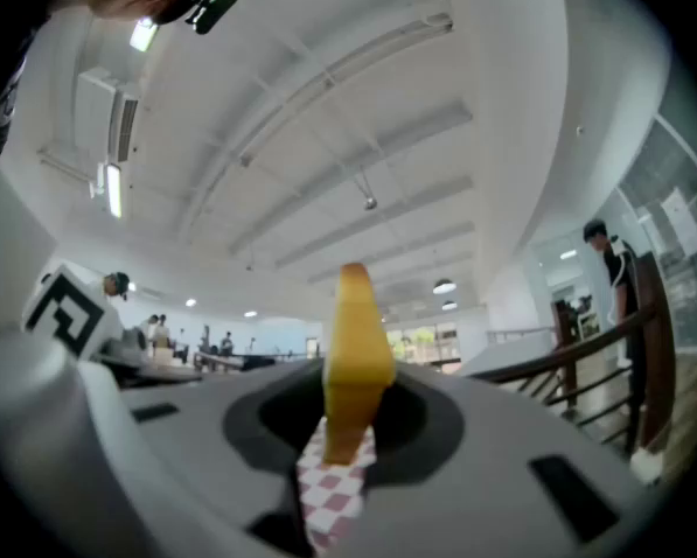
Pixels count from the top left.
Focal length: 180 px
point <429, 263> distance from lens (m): 5.06
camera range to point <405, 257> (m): 4.78
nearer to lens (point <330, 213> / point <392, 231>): point <330, 213>
